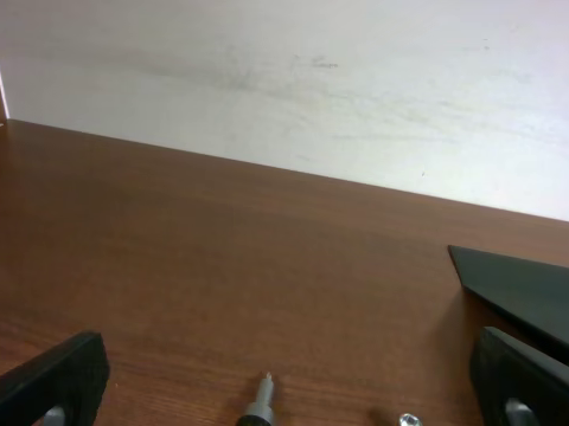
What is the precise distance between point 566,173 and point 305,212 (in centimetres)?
41.2

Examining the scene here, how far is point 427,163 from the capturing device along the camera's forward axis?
59.9cm

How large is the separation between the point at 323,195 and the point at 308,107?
137 mm

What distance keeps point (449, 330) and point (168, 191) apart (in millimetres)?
376

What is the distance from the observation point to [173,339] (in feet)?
1.01

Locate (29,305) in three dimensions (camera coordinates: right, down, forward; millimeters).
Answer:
(-209, 76, 315)

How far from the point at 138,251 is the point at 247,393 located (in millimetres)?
196

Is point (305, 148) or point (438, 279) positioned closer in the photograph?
point (438, 279)

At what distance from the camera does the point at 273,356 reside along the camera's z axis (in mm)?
305

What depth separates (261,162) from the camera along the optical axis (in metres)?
0.63

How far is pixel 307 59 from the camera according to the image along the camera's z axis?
1.804 feet

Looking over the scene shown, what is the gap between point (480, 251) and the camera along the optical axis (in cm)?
49.2

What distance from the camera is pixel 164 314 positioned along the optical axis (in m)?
0.33

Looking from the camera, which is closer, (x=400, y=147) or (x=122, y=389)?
(x=122, y=389)

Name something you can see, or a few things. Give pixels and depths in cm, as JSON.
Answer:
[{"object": "pale wall", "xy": [385, 96], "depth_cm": 56.0}]

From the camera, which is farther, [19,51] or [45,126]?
[45,126]

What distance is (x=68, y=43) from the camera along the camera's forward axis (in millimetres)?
583

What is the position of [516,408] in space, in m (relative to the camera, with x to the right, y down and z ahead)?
(0.050, 0.042, 0.081)
